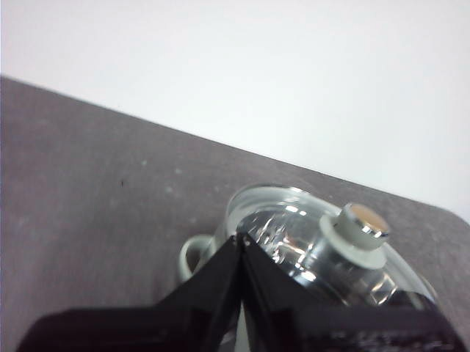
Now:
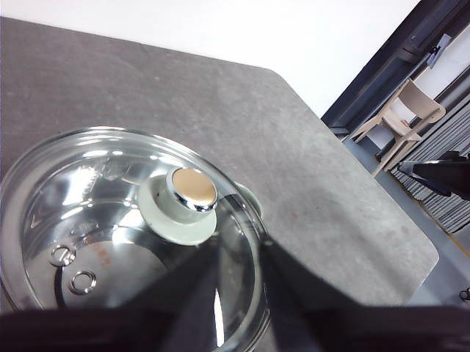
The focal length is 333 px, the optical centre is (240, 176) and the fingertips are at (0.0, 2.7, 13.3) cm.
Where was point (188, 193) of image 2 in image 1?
[364, 221]
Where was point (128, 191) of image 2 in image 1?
[308, 244]
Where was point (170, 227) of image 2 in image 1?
[348, 248]
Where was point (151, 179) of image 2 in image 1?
[330, 216]
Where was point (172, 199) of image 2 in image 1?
[349, 222]
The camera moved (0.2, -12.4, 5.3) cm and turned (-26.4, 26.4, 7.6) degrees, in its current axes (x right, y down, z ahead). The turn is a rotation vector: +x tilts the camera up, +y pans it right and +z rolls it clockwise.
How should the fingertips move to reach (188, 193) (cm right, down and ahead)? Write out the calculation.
Match in image 1: (364, 221)
Lens distortion: small
With the camera's turn undone = (364, 221) rotated by (26.4, -26.4, -7.6) degrees = (199, 56)
Parallax in y = 56 − 193 = -137 px
Pixels from centre = 56 − 176 = -120 px
Depth = (focal length × move down − pixels from centre × move ahead) / parallax = (333 × (-12.4) − (-120) × 5.3) / (-137) = (-4129.2 − (-636)) / (-137) = -3493.2 / (-137) = 25.5 cm
Right of the camera = (x − centre x) × depth / focal length = (188 − 240) × 25.5 / 333 = -4.0 cm
Down from the camera = (y − centre y) × depth / focal length = (193 − 176) × 25.5 / 333 = 1.3 cm
Offset = (right, down, depth) − fingertips = (-4.0, 1.3, 25.5) − (0.0, 2.7, 13.3) = (-4.0, -1.4, 12.2) cm
Between the fingers? no
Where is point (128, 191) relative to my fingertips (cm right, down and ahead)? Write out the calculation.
Match in image 1: (308, 244)
Lens distortion: small
With the camera's turn undone = (308, 244) rotated by (26.4, -26.4, -7.6) degrees = (147, 86)
Parallax in y = 86 − 191 = -105 px
Pixels from centre = 86 − 176 = -90 px
Depth = (focal length × move down − pixels from centre × move ahead) / parallax = (333 × (-12.4) − (-90) × 5.3) / (-105) = (-4129.2 − (-477)) / (-105) = -3652.2 / (-105) = 34.8 cm
Right of the camera = (x − centre x) × depth / focal length = (128 − 240) × 34.8 / 333 = -11.7 cm
Down from the camera = (y − centre y) × depth / focal length = (191 − 176) × 34.8 / 333 = 1.6 cm
Offset = (right, down, depth) − fingertips = (-11.7, 1.6, 34.8) − (0.0, 2.7, 13.3) = (-11.7, -1.1, 21.5) cm
Between the fingers? no
